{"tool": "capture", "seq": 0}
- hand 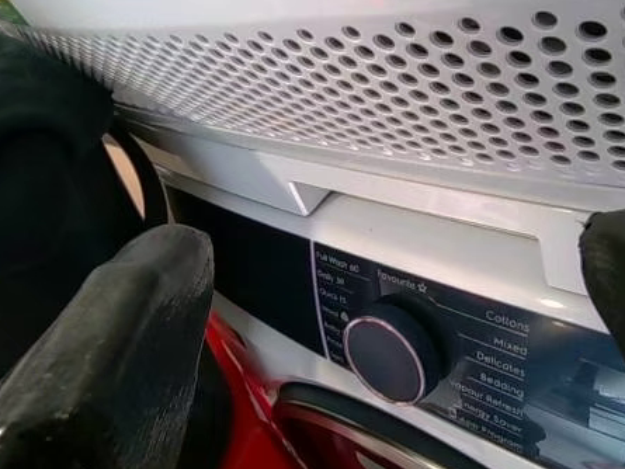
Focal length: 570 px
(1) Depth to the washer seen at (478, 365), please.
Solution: About 24.0 centimetres
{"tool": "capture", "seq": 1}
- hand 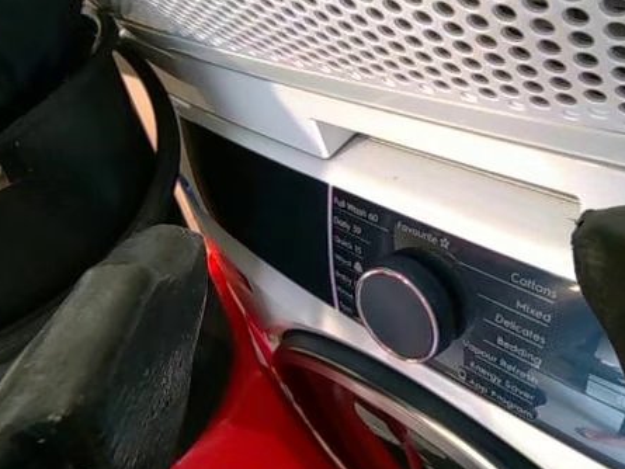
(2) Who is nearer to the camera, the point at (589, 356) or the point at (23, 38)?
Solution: The point at (589, 356)
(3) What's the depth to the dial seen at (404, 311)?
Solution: About 24.6 centimetres
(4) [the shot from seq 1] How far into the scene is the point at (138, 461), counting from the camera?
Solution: About 6.9 centimetres
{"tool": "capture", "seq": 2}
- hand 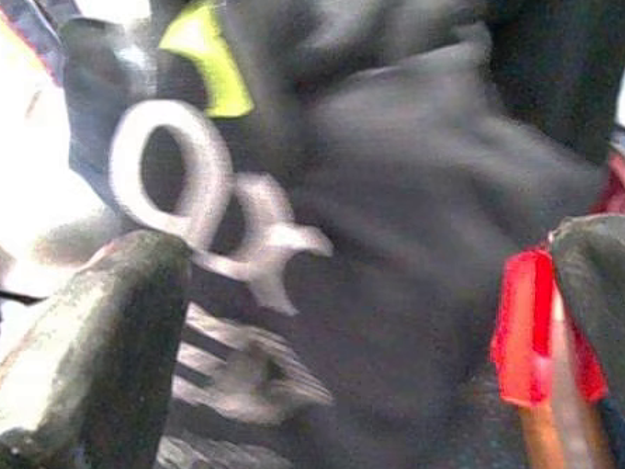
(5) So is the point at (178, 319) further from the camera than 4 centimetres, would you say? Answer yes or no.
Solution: Yes
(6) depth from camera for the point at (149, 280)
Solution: About 7.8 centimetres
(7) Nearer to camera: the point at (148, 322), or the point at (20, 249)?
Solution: The point at (148, 322)
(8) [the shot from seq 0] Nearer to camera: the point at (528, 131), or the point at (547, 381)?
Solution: The point at (528, 131)
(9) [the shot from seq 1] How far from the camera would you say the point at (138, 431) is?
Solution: About 6.8 centimetres
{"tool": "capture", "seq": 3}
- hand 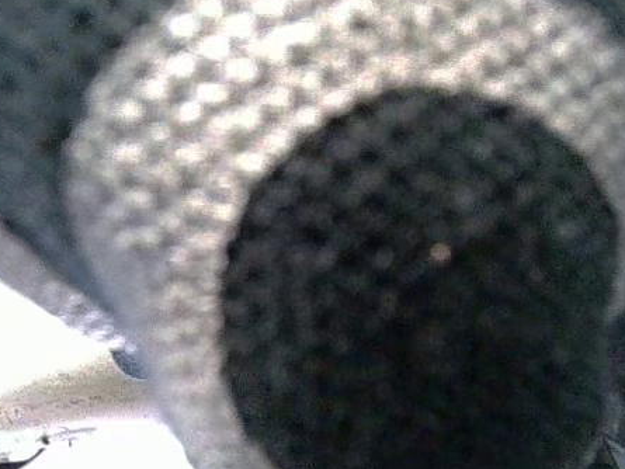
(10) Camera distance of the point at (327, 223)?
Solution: About 6.6 centimetres
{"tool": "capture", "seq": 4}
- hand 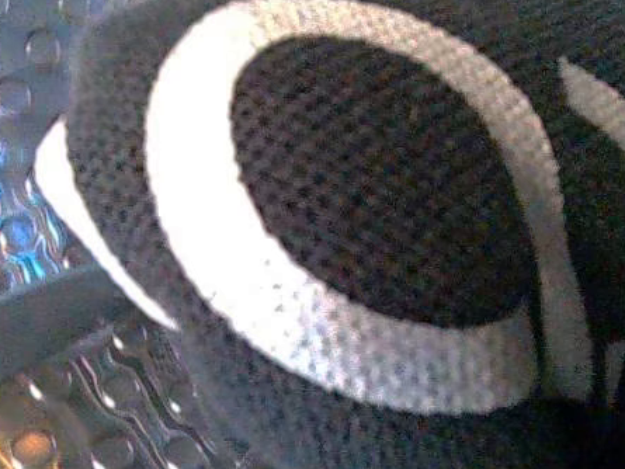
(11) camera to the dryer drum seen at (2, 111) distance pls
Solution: About 31.7 centimetres
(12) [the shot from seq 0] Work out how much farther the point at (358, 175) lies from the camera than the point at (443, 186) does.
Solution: About 2.9 centimetres
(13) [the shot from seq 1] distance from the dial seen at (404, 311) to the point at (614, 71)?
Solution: About 14.7 centimetres
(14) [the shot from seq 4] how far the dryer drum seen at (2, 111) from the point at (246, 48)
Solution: About 31.0 centimetres
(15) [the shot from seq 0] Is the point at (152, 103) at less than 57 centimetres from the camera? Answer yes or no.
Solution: Yes
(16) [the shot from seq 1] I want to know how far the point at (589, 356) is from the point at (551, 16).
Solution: About 13.2 centimetres
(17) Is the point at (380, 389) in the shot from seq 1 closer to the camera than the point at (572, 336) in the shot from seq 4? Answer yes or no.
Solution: No
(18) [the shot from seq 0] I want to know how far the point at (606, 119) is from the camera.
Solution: About 12.1 centimetres
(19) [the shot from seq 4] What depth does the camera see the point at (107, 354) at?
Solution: About 38.0 centimetres
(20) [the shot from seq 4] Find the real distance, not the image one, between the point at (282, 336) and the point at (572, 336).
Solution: About 3.0 centimetres
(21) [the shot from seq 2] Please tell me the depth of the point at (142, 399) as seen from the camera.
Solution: About 7.5 centimetres
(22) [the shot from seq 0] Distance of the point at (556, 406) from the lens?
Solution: About 21.8 centimetres
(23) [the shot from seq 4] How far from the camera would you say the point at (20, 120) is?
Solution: About 32.4 centimetres
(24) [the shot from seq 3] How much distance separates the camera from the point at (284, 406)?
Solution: About 7.4 centimetres
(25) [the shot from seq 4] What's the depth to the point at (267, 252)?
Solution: About 5.6 centimetres
